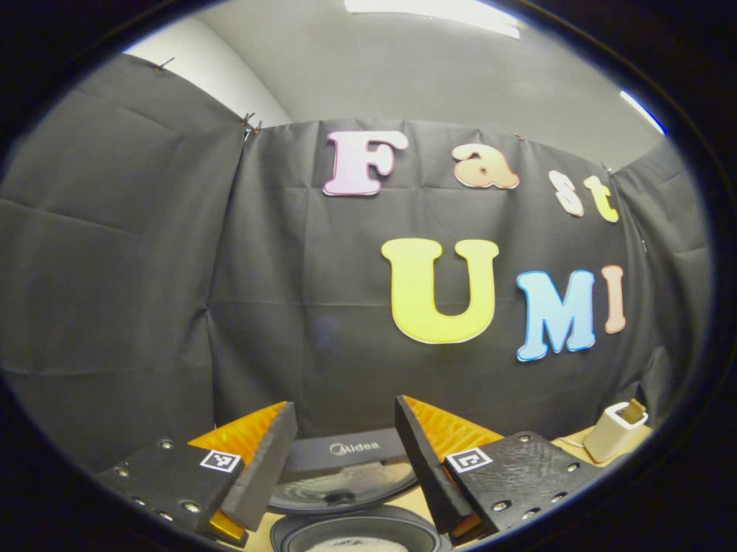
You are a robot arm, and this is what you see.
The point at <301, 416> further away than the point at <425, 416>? yes
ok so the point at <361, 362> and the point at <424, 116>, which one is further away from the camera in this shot the point at <424, 116>
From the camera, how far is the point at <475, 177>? about 0.768 m
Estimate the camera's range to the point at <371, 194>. about 0.757 m
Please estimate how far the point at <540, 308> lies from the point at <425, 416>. about 0.732 m
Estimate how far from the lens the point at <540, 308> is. about 0.638 m
